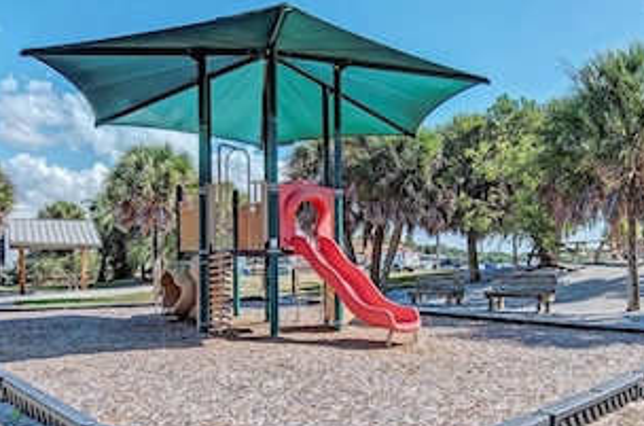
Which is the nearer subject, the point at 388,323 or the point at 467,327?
the point at 388,323

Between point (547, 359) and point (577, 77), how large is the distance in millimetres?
9224

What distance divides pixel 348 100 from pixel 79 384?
29.1 ft

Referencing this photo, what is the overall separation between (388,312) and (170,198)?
926 inches

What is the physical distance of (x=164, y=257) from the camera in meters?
34.4

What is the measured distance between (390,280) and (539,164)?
13.9 meters

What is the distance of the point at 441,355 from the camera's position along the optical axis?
27.2ft

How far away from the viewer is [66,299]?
895 inches

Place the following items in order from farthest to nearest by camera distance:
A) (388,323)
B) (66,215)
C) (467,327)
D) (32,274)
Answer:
(66,215) > (32,274) > (467,327) > (388,323)

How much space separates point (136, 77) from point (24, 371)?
20.6 feet

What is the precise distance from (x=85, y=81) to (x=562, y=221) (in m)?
12.8

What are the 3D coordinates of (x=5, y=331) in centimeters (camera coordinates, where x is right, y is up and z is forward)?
(-608, -232, 1148)

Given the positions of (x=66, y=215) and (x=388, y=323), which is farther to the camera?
(x=66, y=215)

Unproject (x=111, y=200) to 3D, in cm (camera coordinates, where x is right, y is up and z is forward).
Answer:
(-1084, 53, 3123)

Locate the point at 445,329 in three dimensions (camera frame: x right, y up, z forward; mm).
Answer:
(2356, -2240, 11139)

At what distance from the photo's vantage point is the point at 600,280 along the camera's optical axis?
2014 cm

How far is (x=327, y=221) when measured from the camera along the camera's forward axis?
11.0 m

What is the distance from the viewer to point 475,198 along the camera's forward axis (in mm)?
23605

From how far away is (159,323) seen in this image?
1299cm

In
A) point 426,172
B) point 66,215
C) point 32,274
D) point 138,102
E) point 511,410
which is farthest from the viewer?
point 66,215

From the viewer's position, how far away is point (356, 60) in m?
10.8

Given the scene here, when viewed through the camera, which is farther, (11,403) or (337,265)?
(337,265)

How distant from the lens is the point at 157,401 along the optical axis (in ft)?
19.2
